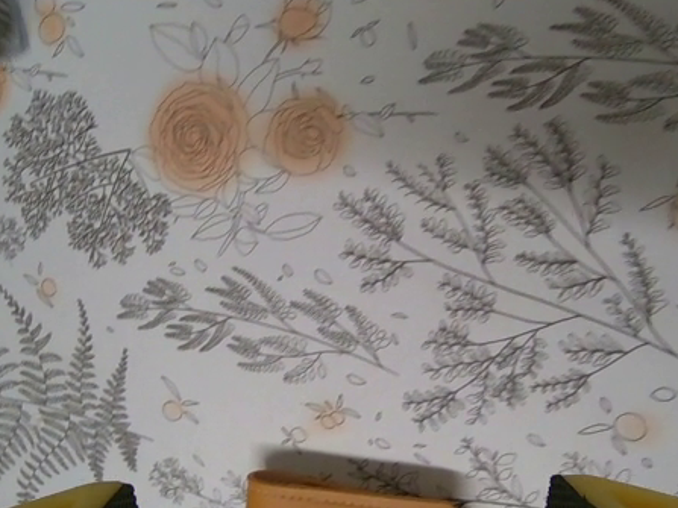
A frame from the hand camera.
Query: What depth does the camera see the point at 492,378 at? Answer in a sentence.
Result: Judging by eye, the point at 492,378 is 18.9 centimeters from the camera.
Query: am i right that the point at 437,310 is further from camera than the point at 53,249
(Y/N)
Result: N.
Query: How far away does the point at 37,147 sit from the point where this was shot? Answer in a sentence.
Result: In camera coordinates, the point at 37,147 has a depth of 23.8 centimeters.
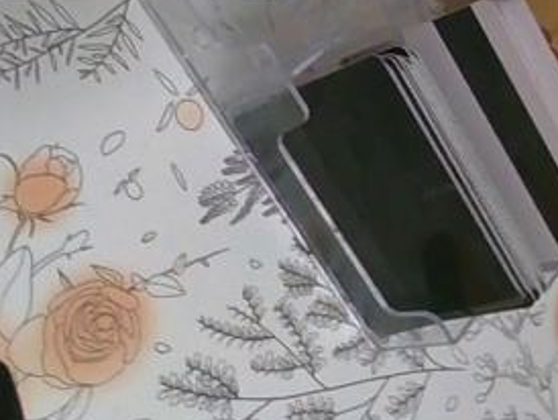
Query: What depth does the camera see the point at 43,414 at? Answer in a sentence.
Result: Judging by eye, the point at 43,414 is 20.5 centimeters from the camera.
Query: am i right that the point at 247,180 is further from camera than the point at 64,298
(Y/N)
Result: Y.
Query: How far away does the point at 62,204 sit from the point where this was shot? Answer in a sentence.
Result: In camera coordinates, the point at 62,204 has a depth of 21.0 centimeters.
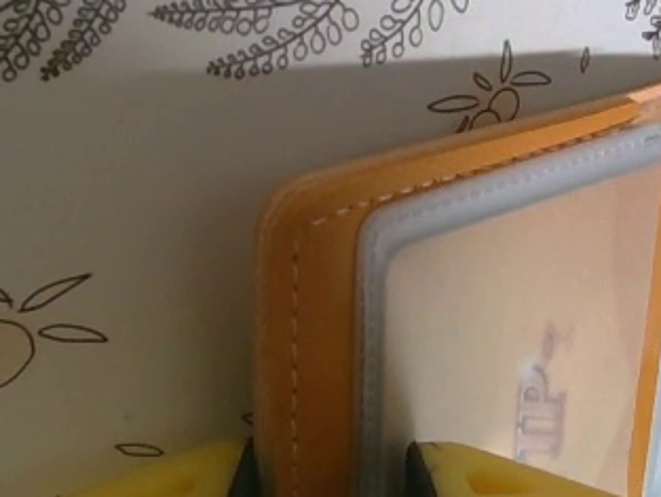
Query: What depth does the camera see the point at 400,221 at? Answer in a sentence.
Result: Judging by eye, the point at 400,221 is 8.7 centimeters from the camera.
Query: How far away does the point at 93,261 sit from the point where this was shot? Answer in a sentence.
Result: In camera coordinates, the point at 93,261 has a depth of 8.3 centimeters.
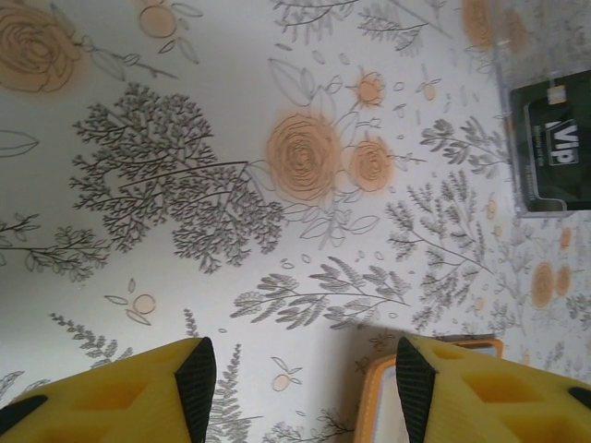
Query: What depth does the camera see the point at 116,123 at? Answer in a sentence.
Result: Judging by eye, the point at 116,123 is 12.3 centimeters from the camera.
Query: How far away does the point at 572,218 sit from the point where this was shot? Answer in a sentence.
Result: In camera coordinates, the point at 572,218 has a depth of 33.1 centimeters.
